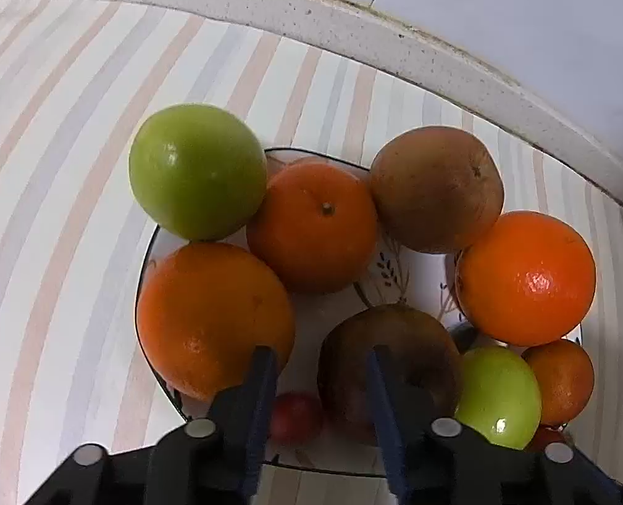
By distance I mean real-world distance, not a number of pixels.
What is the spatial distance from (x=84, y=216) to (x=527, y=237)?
230 millimetres

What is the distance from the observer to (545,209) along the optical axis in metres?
0.278

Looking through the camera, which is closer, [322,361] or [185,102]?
[322,361]

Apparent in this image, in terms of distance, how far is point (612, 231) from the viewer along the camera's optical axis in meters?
0.307

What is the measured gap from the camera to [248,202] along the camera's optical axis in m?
0.142

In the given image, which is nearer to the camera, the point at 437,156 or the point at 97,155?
the point at 437,156

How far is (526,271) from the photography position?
0.515 ft

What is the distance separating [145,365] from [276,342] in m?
0.078

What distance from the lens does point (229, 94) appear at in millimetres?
230

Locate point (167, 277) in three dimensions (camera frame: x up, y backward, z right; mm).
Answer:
(-9, -126, -51)

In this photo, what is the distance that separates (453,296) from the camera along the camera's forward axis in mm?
214

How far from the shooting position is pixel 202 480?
65 millimetres

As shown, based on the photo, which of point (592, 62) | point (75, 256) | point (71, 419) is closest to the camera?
point (71, 419)

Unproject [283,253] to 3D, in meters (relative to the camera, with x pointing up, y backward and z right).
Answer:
(-0.001, -0.154, -0.012)

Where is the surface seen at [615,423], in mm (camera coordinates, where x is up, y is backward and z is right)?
(-152, -229, 271)

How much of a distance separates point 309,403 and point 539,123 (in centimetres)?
30.4

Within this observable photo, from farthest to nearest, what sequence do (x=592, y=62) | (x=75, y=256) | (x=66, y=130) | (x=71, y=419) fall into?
1. (x=592, y=62)
2. (x=66, y=130)
3. (x=75, y=256)
4. (x=71, y=419)

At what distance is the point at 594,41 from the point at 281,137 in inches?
10.00

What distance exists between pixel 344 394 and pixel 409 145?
0.108m

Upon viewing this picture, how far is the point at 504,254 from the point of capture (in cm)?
16.5

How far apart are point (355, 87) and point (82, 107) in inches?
7.61

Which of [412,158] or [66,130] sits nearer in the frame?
[412,158]

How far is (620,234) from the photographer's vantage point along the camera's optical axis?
312 mm
